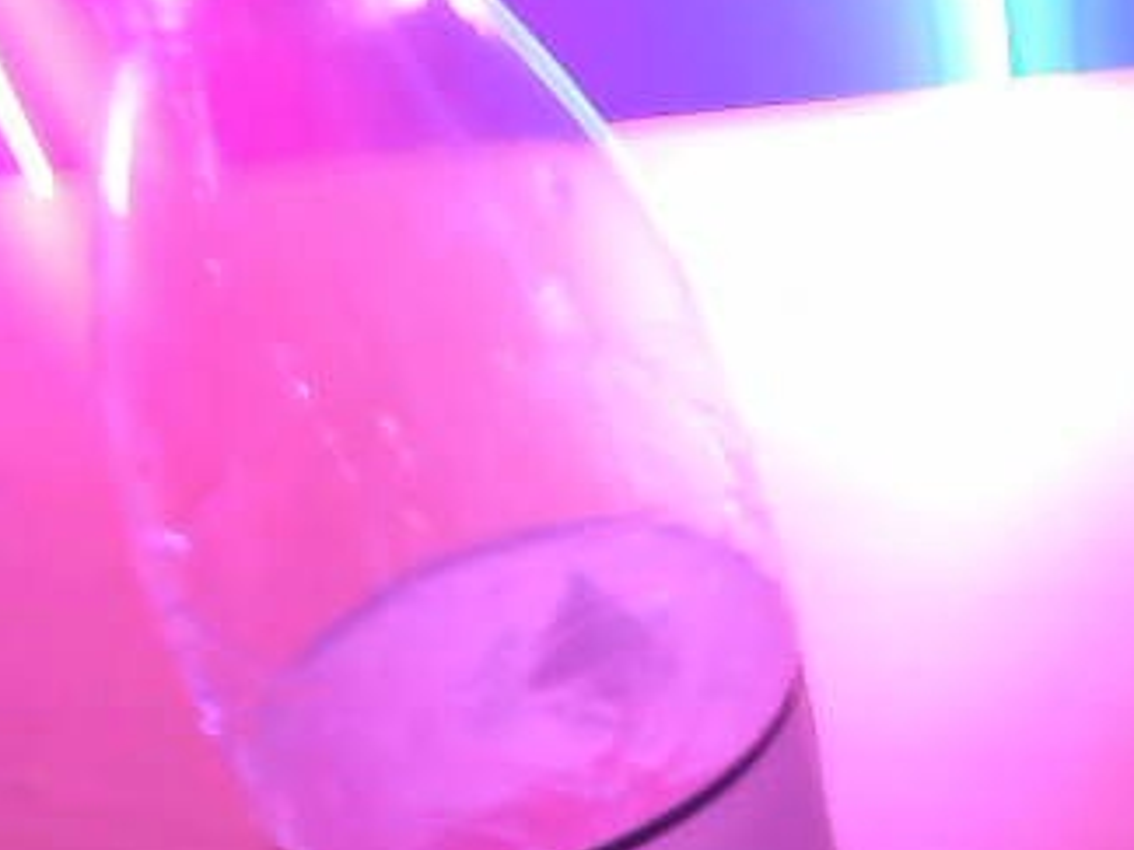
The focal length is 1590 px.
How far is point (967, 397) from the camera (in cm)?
48.1
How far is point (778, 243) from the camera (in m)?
0.619
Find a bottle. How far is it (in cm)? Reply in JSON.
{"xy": [453, 529], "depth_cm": 14.2}
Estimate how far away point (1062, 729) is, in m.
0.346
